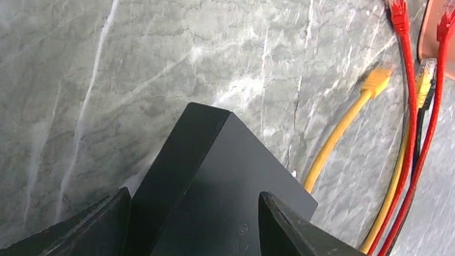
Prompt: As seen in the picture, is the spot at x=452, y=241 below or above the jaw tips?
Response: below

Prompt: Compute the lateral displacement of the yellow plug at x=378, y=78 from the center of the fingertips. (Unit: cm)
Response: right by 12.3 centimetres

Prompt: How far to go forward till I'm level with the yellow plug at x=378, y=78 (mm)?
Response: 123 millimetres

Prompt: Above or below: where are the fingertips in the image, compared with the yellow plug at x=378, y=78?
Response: below

